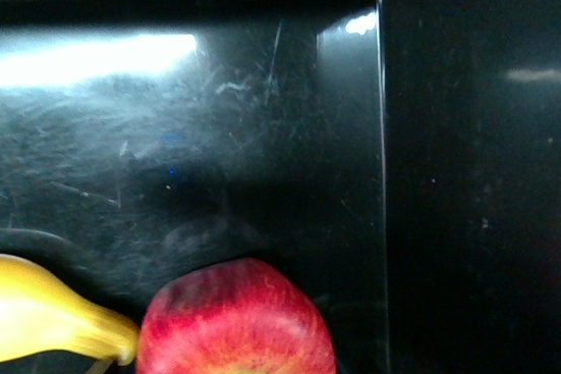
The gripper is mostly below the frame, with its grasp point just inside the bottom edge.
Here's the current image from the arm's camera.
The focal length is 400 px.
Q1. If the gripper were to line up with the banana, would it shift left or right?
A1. left

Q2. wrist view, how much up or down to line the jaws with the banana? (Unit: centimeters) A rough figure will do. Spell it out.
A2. up: three centimetres

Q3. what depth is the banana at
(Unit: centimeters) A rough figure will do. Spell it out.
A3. thirteen centimetres

